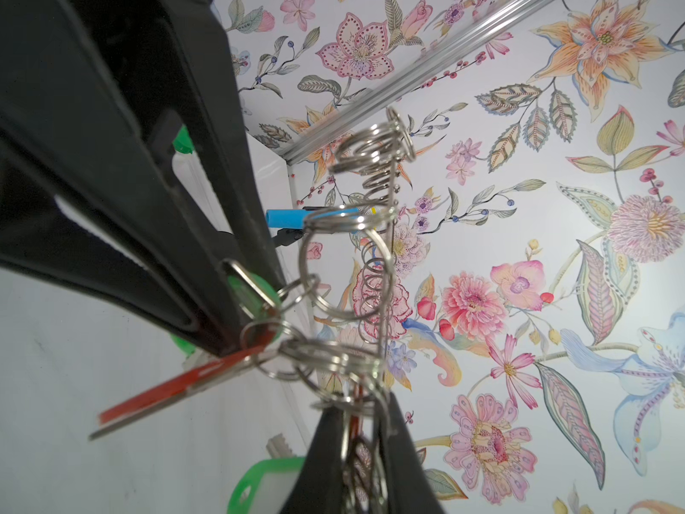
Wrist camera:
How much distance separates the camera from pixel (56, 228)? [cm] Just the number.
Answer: 8.0
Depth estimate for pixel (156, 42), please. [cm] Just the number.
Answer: 6.9
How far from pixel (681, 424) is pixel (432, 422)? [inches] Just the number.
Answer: 13.6
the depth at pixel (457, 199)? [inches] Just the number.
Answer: 23.2
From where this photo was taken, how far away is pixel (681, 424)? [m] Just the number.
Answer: 0.376
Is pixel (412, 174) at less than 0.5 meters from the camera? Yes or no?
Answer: no
